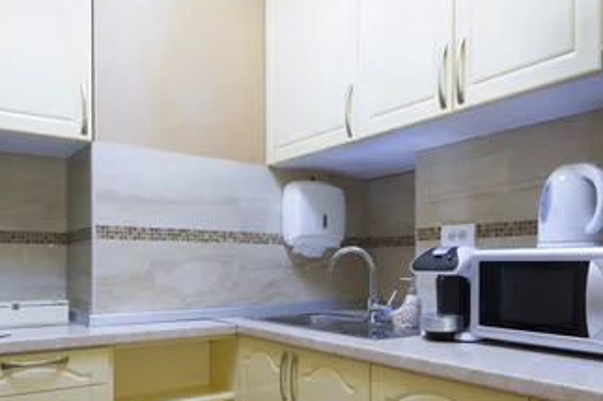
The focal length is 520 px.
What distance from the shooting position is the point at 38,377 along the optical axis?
1.51m

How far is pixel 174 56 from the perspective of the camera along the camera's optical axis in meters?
2.18

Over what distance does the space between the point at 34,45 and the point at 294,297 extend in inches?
56.6

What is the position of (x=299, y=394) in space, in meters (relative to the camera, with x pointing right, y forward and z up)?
(-0.01, 1.60, -0.62)

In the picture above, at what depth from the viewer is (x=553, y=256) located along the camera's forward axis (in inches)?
50.7

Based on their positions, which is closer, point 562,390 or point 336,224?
point 562,390

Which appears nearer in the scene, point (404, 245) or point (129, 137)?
point (129, 137)

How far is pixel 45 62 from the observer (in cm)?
185

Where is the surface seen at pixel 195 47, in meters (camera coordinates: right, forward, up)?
(-0.45, 2.24, 0.62)

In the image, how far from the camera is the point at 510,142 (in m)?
1.80

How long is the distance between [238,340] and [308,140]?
0.84 metres

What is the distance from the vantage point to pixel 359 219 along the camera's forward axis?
2.65 meters

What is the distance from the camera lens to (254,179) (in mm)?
2355

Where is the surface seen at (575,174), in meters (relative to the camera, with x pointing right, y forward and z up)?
(0.73, 1.42, 0.06)

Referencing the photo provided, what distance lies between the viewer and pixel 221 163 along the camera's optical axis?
7.42 feet

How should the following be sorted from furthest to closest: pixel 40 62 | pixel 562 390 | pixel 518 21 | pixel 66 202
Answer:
pixel 66 202 → pixel 40 62 → pixel 518 21 → pixel 562 390

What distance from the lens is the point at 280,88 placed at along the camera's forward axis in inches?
91.4

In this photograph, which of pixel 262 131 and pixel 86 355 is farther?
pixel 262 131

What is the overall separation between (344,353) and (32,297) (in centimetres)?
135

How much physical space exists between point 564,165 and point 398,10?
0.71 meters

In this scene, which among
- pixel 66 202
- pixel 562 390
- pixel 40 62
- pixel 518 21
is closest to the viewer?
pixel 562 390

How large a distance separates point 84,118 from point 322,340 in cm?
117

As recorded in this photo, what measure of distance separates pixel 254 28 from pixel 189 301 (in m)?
1.24
